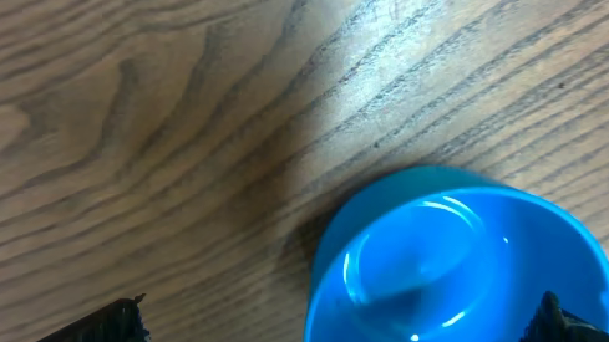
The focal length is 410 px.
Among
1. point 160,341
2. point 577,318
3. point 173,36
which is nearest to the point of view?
point 577,318

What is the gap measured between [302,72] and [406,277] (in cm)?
8.6

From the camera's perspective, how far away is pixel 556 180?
0.468 feet

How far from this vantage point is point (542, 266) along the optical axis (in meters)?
0.127

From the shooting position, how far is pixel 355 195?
14.5 cm

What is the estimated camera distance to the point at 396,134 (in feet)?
0.460

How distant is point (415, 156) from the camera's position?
14.2 centimetres

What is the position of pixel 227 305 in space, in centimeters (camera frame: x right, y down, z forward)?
(-2.9, 5.2, 15.7)

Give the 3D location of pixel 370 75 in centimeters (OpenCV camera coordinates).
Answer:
(2.2, -3.2, 13.6)

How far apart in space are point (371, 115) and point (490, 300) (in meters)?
0.085

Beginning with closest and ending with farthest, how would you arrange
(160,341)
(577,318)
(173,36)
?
(577,318) → (173,36) → (160,341)

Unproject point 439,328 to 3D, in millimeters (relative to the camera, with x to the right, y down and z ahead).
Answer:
(54, 63, 155)

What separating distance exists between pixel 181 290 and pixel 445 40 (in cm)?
13.1

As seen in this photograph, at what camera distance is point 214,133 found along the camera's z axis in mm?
142

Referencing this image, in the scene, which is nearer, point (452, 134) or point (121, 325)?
point (121, 325)

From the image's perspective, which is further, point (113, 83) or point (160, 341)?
point (160, 341)

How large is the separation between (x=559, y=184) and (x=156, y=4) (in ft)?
0.504

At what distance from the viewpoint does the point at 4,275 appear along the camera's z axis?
6.14 inches

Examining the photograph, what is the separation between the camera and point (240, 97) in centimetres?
13.9

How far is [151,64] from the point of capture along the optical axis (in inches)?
5.39

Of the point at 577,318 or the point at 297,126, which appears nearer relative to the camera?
the point at 577,318
